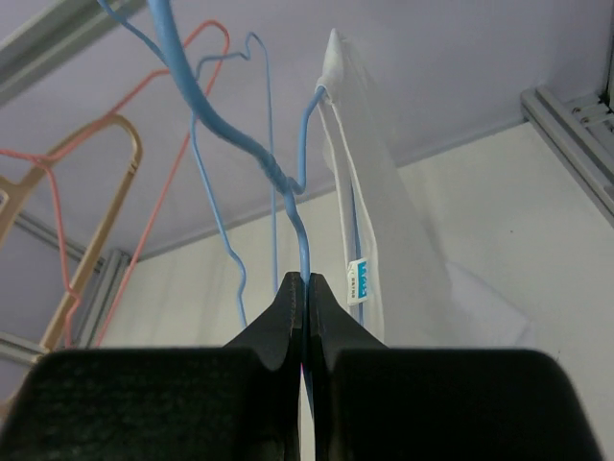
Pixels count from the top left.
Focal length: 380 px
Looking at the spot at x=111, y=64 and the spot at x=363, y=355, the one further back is the spot at x=111, y=64.
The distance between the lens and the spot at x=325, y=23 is 554 mm.
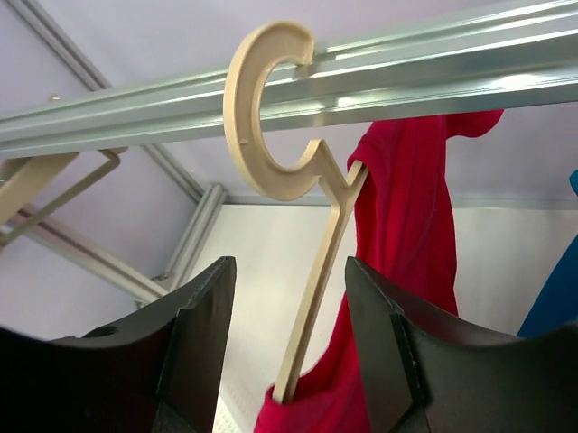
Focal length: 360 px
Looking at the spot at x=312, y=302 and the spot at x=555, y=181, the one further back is the spot at x=555, y=181.
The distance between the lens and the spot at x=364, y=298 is 117 mm.
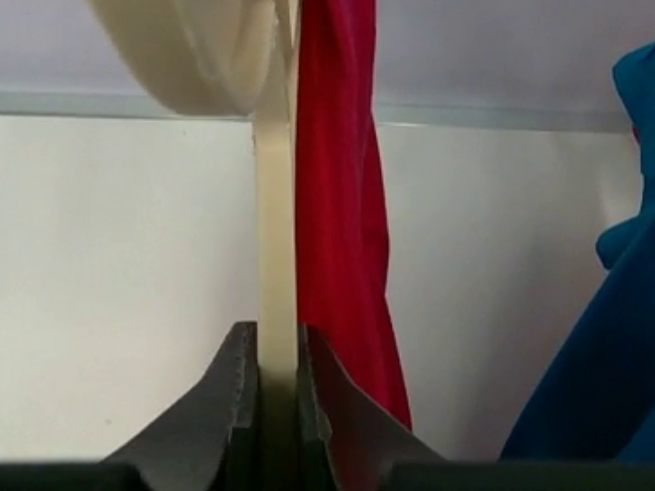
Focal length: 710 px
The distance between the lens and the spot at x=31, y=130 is 636 mm.
